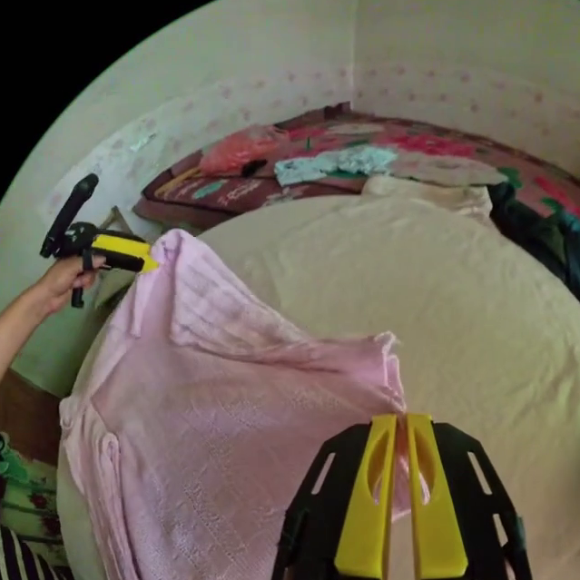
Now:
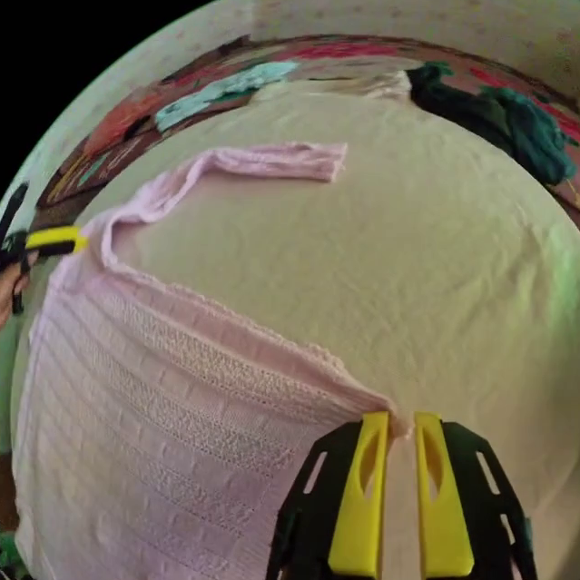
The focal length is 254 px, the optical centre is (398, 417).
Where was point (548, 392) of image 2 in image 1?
[573, 475]
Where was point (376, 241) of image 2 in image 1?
[464, 348]
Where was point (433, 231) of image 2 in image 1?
[504, 347]
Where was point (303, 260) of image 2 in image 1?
[414, 351]
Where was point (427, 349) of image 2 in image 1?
[491, 431]
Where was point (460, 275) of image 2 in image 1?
[519, 382]
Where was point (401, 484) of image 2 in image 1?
hidden
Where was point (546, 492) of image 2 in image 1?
[565, 552]
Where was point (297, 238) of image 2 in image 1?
[410, 332]
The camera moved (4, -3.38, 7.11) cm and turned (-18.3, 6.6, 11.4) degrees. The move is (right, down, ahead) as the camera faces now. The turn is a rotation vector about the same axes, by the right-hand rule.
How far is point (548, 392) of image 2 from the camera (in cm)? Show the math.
In image 1: (573, 475)
Lens distortion: too large to triangulate
Depth by eye ≈ 20.3 cm
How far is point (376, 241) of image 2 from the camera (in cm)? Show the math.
In image 1: (464, 348)
Lens distortion: too large to triangulate
Depth by eye ≈ 18.4 cm
